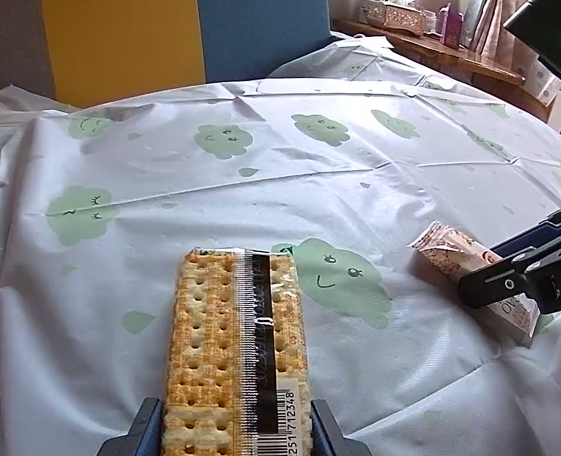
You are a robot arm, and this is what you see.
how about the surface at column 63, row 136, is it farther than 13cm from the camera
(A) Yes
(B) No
(A) Yes
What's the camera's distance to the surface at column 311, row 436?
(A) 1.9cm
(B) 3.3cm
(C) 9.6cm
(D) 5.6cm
(C) 9.6cm
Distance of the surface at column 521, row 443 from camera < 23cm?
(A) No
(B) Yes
(B) Yes
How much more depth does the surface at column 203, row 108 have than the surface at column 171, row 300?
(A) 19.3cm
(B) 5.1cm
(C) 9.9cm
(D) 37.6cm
(A) 19.3cm
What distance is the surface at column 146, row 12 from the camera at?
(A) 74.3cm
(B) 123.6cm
(A) 74.3cm
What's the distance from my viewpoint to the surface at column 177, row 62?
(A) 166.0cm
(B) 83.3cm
(B) 83.3cm
